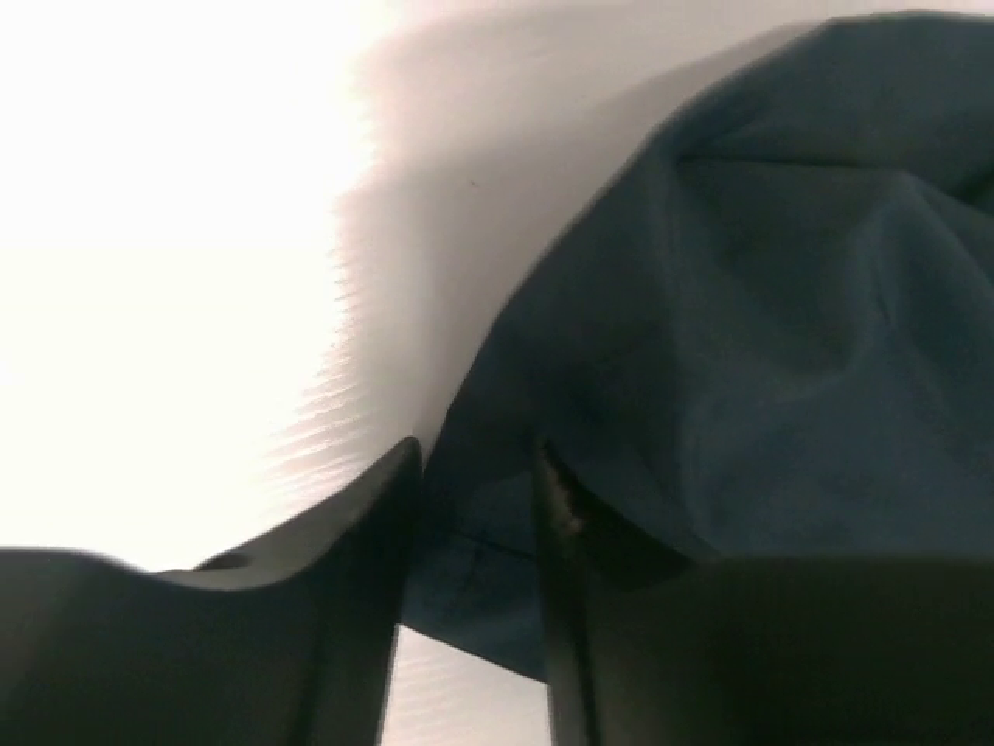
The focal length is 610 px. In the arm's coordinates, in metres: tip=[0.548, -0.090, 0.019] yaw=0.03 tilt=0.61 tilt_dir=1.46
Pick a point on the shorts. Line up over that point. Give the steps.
Shorts: pixel (746, 311)
Where the gripper would land: (469, 445)
Error right in the image: about 0.063 m
Error up in the image: about 0.034 m
Image right, in the arm's axes = (cos(yaw), sin(yaw)) = (cos(0.03), sin(0.03)) = (1.000, 0.030)
Image up, in the arm's axes = (-sin(yaw), cos(yaw)) = (-0.030, 1.000)
Move = error right * image right + error up * image up = 0.063 * (1.000, 0.030) + 0.034 * (-0.030, 1.000) = (0.062, 0.036) m
New position = tip + move = (0.548, -0.090) + (0.062, 0.036) = (0.610, -0.054) m
Length of the move = sqrt(0.062^2 + 0.036^2) = 0.072 m
Lined up already (within 0.02 m)? 0.072 >= 0.02, so no
